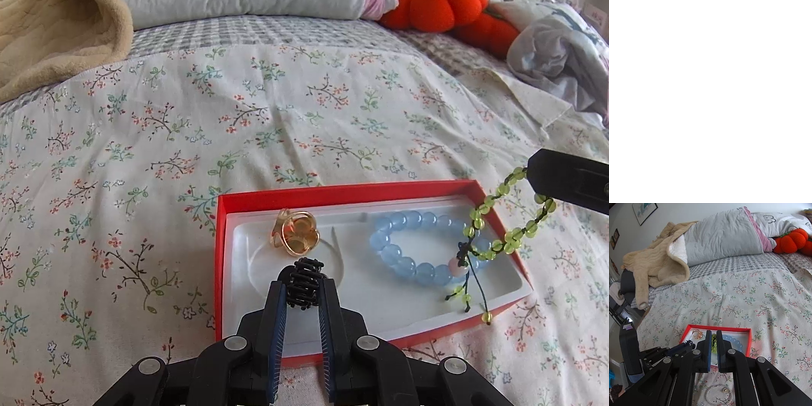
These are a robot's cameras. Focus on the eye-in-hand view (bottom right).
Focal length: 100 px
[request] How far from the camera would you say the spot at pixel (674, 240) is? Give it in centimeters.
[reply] Roughly 68.7 centimeters.
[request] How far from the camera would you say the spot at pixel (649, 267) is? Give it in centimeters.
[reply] Roughly 83.6 centimeters.
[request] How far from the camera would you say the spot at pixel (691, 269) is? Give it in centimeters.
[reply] Roughly 73.6 centimeters.
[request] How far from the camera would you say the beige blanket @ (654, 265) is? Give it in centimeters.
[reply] Roughly 84.6 centimeters.
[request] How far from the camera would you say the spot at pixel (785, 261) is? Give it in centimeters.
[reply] Roughly 42.1 centimeters.
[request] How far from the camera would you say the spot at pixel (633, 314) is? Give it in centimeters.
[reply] Roughly 228.0 centimeters.
